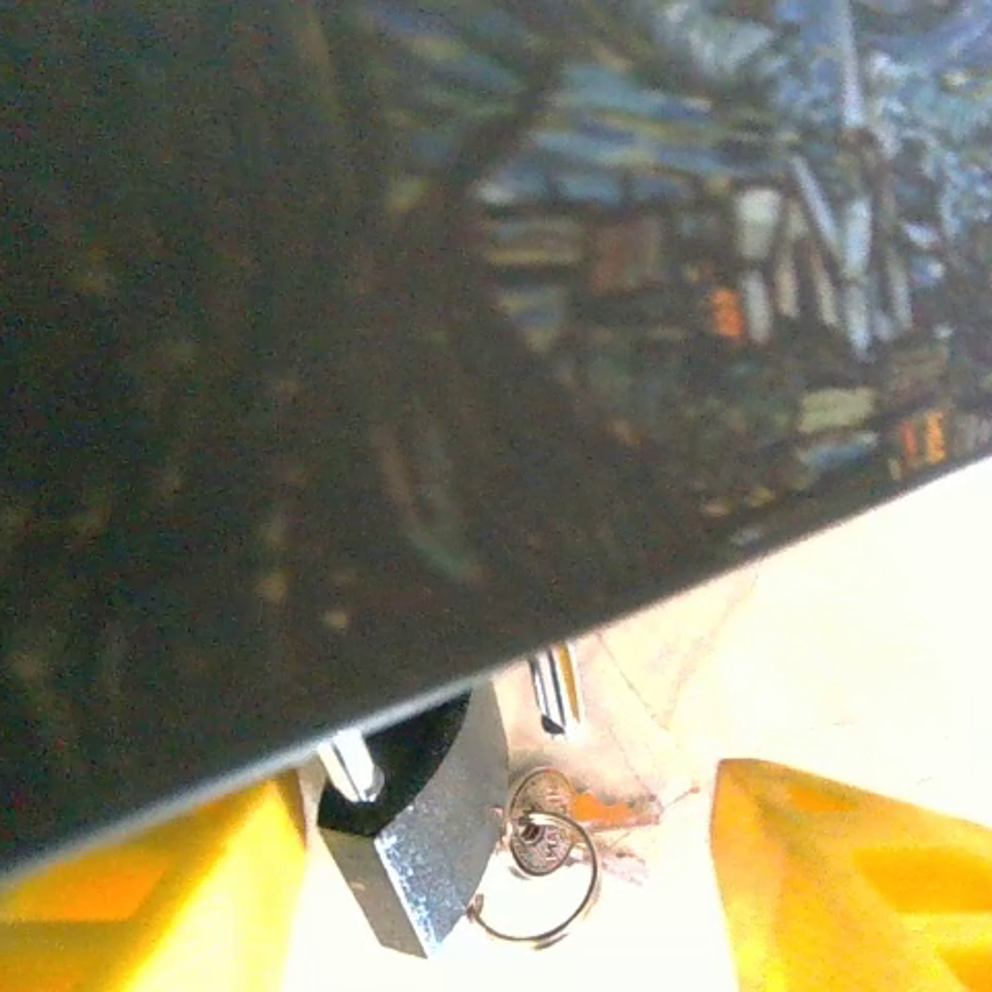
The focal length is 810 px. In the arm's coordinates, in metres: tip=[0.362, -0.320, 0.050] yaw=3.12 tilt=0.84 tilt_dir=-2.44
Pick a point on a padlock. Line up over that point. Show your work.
Padlock: pixel (418, 829)
Spot straight below the gripper: (474, 794)
Error right in the picture: about -0.010 m
Error up in the picture: about -0.001 m
Picture right, in the arm's axes = (cos(yaw), sin(yaw)) = (cos(3.12), sin(3.12)) = (-1.000, 0.022)
Picture up, in the arm's axes = (-sin(yaw), cos(yaw)) = (-0.022, -1.000)
Move = error right * picture right + error up * picture up = -0.010 * (-1.000, 0.022) + (-0.001) * (-0.022, -1.000) = (0.010, 0.001) m
Goal = tip + move = (0.362, -0.320) + (0.010, 0.001) = (0.372, -0.319) m
Length of the move = sqrt(0.010^2 + 0.001^2) = 0.010 m
Lined up to begin with (within 0.02 m)? 0.010 < 0.02, so yes
